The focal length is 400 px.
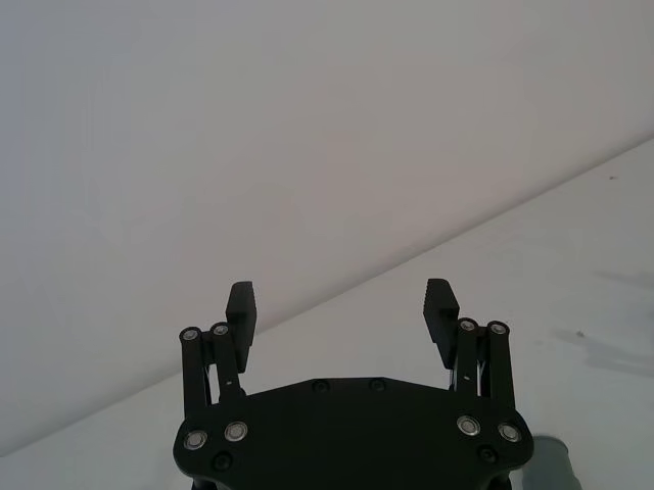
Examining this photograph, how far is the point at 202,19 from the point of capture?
0.852ft

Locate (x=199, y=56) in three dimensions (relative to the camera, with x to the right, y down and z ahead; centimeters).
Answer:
(-8.5, -12.8, 26.8)

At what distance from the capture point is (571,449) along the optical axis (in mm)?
208

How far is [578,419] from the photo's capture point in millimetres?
221

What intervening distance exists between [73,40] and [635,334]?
403 millimetres

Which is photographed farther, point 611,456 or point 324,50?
point 324,50

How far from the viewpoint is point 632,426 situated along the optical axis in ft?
0.705

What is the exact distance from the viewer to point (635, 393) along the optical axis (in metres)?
0.230

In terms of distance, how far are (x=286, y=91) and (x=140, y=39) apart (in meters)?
0.101

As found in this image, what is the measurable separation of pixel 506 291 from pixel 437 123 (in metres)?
0.175

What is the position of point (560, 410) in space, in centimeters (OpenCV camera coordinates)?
(13.3, 9.3, 22.6)

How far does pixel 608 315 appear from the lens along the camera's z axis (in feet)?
0.927

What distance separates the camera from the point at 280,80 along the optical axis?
29.5 cm

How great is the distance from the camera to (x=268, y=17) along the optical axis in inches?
10.77

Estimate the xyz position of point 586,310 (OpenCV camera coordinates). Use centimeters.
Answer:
(18.9, 4.7, 29.0)

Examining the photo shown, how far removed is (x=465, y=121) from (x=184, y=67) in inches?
10.90

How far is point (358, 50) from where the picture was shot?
31.3cm

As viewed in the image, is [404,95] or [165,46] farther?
[404,95]

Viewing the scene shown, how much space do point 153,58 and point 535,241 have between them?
348mm

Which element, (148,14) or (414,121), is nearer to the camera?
(148,14)

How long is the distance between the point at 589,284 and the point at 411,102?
212 mm
